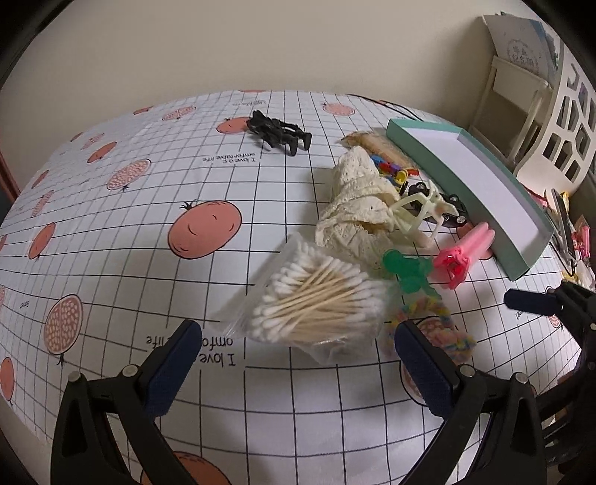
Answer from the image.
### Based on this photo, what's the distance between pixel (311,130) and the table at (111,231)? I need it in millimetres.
roughly 295 millimetres

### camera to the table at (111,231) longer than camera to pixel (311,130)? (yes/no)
no

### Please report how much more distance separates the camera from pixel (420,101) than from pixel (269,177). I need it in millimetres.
roughly 223 millimetres

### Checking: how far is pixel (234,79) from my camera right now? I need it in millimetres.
roughly 416 millimetres

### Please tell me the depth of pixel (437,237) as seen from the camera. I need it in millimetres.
roughly 198 millimetres

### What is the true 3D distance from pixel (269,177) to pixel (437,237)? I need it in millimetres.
roughly 184 millimetres

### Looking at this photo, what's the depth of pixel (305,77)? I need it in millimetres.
roughly 426 millimetres

